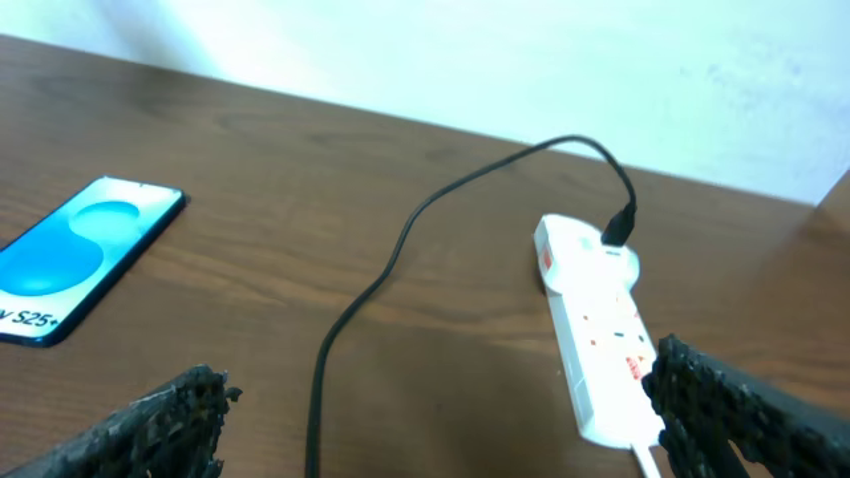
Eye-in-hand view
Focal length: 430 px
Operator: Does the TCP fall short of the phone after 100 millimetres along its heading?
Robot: Yes.
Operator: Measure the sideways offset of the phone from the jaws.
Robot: Should be 233 millimetres to the left.
